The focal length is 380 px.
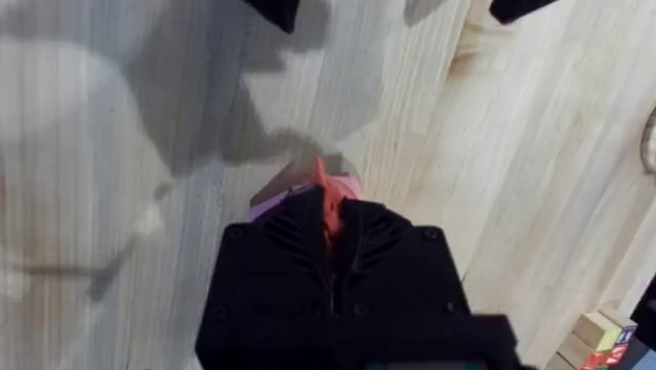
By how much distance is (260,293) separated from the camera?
0.442 feet

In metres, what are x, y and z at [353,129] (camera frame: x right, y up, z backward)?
(0.017, 0.038, -0.254)

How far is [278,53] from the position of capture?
21.9cm

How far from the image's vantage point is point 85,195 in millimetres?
215

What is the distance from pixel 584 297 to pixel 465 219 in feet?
0.784

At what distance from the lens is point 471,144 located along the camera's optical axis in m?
0.294

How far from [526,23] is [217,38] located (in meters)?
0.214

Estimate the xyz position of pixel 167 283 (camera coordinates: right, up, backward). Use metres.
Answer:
(-0.106, -0.065, -0.253)

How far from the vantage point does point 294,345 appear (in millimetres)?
110

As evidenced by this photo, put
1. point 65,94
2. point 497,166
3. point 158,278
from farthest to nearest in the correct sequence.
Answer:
point 497,166
point 158,278
point 65,94

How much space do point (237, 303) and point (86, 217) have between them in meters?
0.141

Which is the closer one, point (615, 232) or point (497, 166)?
point (497, 166)

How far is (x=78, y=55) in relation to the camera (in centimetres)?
18.8

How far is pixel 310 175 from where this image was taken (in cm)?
25.6

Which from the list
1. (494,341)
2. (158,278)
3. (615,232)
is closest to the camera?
(494,341)

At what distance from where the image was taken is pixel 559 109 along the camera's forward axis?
0.311 metres

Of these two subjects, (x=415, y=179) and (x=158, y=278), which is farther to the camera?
(x=415, y=179)

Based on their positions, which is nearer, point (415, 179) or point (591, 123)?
point (415, 179)

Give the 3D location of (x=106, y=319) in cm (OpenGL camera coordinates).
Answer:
(-14.4, -8.7, -24.8)

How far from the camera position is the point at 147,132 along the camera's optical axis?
212 mm

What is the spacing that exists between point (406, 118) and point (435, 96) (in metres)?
0.026

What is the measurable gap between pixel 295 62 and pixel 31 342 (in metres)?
0.237

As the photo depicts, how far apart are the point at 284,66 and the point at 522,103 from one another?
19.2 centimetres
